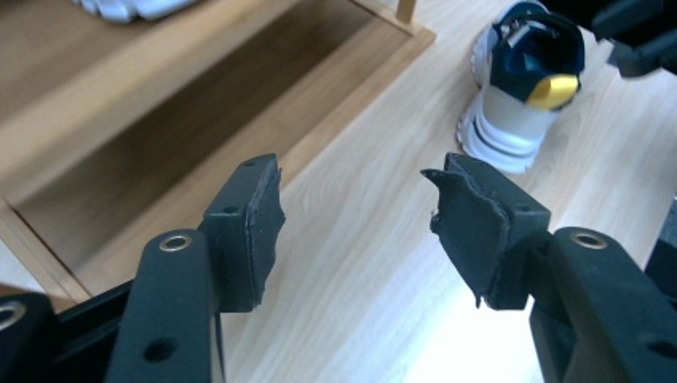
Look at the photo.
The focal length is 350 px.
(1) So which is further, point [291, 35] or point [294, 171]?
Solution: Point [291, 35].
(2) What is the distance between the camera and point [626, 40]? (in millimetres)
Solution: 282 mm.
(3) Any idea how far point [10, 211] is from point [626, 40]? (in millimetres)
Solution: 544 mm.
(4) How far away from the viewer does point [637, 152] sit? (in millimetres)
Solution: 372 mm.
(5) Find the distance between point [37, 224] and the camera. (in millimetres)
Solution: 301 mm.
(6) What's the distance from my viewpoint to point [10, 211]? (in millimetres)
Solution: 303 mm.
